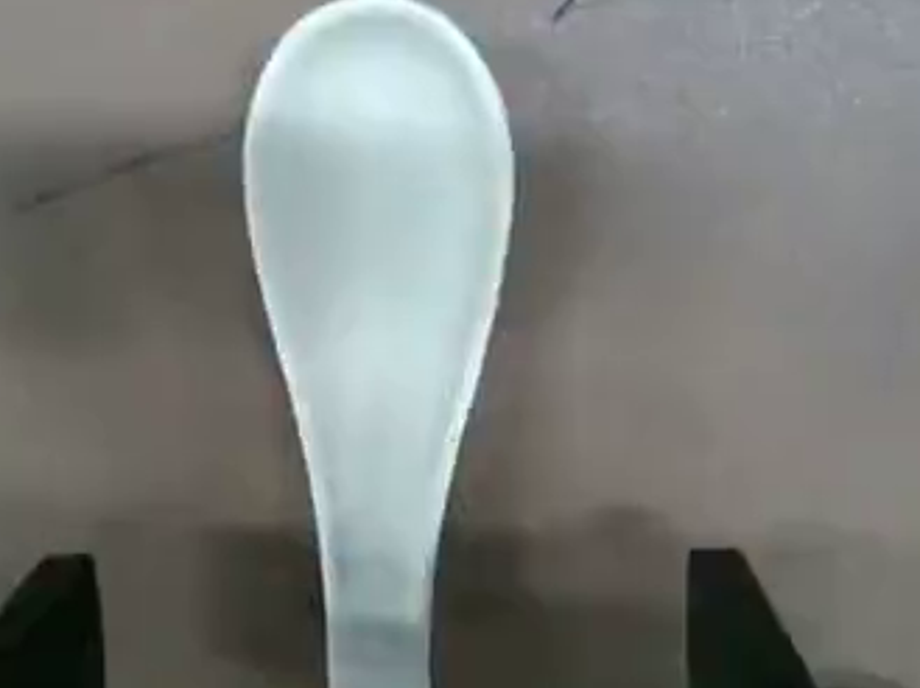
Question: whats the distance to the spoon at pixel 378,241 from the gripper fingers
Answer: I estimate 5.0cm.

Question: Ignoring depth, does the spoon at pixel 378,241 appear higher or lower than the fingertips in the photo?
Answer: In the photo, the spoon at pixel 378,241 appears higher than the fingertips.

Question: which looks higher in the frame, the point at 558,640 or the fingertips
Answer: The fingertips are higher in the frame.

